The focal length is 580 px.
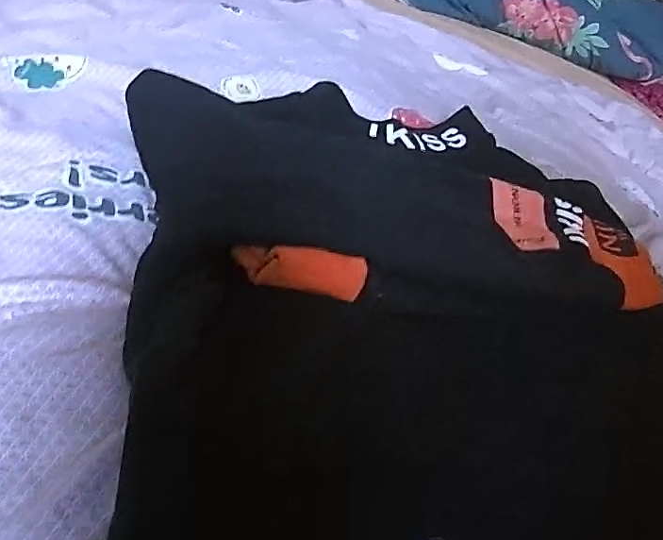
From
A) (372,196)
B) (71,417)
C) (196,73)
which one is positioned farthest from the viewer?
(196,73)

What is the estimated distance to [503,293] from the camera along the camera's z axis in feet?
1.034

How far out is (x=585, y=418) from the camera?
25.5 cm

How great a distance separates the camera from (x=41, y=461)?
0.159 m

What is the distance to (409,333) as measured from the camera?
256 mm

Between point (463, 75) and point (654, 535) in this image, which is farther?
point (463, 75)

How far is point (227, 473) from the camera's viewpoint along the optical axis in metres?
0.163

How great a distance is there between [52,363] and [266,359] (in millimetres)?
77

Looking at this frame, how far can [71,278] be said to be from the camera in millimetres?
226

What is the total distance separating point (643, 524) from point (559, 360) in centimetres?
9.4

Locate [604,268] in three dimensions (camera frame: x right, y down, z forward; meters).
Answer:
(0.182, -0.009, 0.355)

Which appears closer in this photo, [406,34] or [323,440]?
[323,440]

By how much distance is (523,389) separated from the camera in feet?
0.836

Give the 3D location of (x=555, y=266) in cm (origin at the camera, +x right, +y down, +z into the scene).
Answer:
(14.4, -0.8, 35.3)

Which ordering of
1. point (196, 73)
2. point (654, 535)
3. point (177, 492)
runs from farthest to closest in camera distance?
point (196, 73) > point (654, 535) > point (177, 492)

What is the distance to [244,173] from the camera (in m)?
0.313

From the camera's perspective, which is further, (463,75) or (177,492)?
(463,75)

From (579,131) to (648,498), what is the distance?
54.7 cm

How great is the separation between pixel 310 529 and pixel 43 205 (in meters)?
0.202

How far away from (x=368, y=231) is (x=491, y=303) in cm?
7.5

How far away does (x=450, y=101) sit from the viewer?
587mm

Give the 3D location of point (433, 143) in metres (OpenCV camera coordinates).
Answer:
(0.084, -0.101, 0.451)

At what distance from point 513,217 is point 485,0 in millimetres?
904
